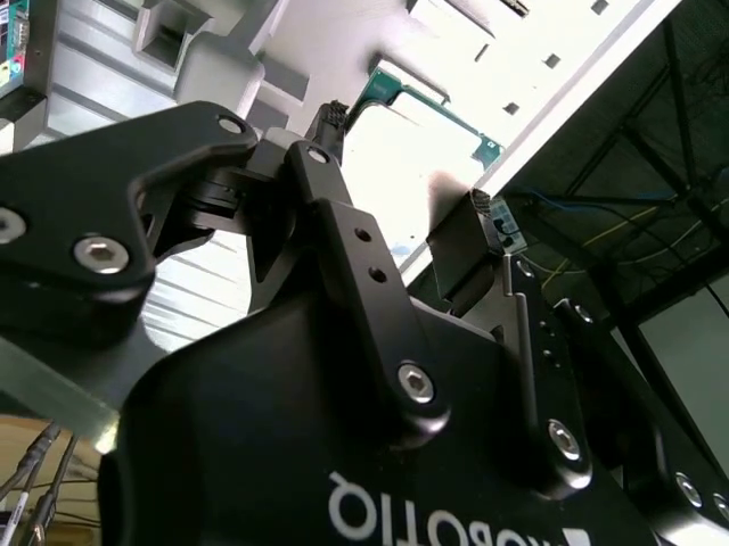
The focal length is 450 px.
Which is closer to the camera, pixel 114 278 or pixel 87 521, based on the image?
pixel 114 278

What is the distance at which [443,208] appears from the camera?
0.159m

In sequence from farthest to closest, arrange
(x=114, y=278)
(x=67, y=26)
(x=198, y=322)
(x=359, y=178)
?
(x=198, y=322)
(x=67, y=26)
(x=359, y=178)
(x=114, y=278)

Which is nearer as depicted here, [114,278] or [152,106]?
[114,278]

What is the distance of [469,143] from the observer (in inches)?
5.69

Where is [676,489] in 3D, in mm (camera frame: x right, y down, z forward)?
(61, 43, 87)

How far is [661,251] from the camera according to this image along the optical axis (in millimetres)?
1494

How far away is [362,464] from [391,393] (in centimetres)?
1.1

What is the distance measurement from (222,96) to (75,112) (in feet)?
0.748

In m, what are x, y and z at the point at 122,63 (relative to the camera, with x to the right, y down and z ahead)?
(-0.168, -0.146, 0.312)

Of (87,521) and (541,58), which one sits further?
(87,521)

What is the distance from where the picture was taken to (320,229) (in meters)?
0.092

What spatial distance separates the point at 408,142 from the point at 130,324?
0.101 meters

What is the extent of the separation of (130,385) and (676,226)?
1.710m

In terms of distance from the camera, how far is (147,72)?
31.7 cm

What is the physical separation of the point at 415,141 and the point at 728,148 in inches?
59.22

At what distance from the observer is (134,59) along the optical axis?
1.022 ft

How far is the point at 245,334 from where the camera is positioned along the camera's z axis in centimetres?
7.2

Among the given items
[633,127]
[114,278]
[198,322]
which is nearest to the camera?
[114,278]

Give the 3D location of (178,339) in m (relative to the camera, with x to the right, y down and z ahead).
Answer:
(-0.217, 0.081, 0.533)

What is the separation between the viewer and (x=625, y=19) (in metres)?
0.294

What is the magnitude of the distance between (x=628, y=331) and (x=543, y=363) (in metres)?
1.468

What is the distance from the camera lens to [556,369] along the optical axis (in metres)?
0.093
